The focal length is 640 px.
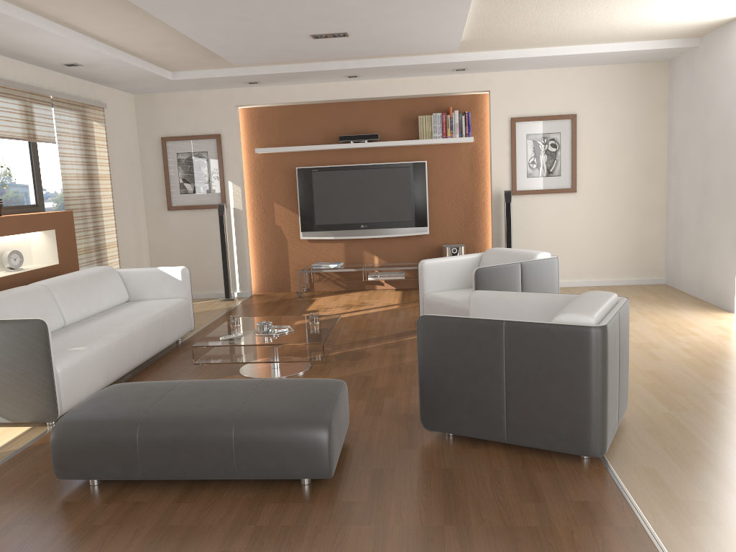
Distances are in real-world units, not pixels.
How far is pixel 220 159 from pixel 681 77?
5.23 metres

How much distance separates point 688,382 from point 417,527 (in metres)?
2.38

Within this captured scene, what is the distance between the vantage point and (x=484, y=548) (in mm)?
2314

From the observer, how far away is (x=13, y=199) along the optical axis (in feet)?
18.8

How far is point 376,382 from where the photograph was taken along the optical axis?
428 centimetres

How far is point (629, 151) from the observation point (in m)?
7.27

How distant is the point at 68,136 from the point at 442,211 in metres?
4.18

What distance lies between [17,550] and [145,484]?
23.8 inches

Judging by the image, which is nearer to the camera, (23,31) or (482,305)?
(482,305)

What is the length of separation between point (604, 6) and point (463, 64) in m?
1.96

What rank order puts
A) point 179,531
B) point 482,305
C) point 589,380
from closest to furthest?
point 179,531
point 589,380
point 482,305

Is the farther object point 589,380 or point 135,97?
point 135,97

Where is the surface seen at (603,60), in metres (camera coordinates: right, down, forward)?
(2.52, -2.31, 6.83)

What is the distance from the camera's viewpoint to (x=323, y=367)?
4.69 metres

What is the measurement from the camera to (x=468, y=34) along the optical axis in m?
5.66

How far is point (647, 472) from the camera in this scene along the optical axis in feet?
9.29

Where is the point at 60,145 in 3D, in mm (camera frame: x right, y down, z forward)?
(-2916, -1238, 6049)

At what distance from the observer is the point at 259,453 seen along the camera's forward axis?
2766mm

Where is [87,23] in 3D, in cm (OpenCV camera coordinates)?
(-207, -187, 471)

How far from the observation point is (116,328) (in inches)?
179

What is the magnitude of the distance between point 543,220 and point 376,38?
3.22m

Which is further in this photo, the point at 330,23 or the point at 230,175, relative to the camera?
the point at 230,175

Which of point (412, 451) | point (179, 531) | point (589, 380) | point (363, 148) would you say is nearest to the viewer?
point (179, 531)
